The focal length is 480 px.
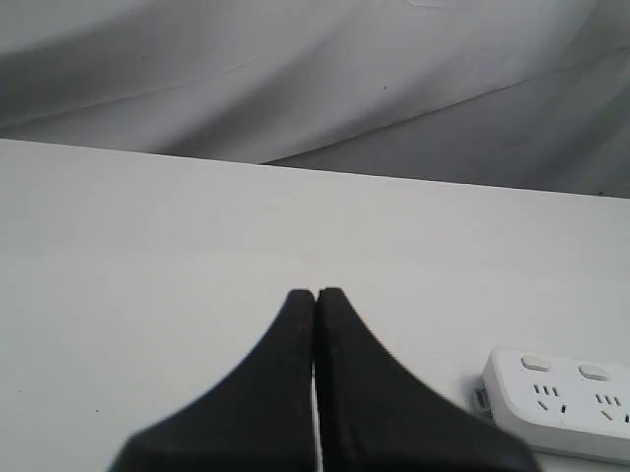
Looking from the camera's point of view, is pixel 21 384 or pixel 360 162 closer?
pixel 21 384

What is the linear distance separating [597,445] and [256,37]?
72.3cm

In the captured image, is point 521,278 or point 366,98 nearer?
point 521,278

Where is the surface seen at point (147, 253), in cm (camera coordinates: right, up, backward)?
(-16.5, -3.9, -48.4)

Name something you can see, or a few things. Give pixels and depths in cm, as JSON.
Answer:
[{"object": "power strip", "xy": [560, 398], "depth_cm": 32.5}]

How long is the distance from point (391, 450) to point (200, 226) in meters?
0.50

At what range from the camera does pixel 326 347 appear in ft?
0.30

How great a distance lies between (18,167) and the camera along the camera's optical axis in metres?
0.63

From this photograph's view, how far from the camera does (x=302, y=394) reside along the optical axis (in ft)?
0.23

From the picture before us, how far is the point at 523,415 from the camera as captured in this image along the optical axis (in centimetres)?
31.1

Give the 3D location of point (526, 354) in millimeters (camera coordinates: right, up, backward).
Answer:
(156, -103, -358)

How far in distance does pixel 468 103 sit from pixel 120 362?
0.78m

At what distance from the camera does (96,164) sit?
2.153ft

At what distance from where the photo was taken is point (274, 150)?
3.076 feet

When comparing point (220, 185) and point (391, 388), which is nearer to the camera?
point (391, 388)

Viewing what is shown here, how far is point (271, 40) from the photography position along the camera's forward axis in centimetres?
82.1

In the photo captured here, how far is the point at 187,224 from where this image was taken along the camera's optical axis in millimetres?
537

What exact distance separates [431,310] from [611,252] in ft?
0.88
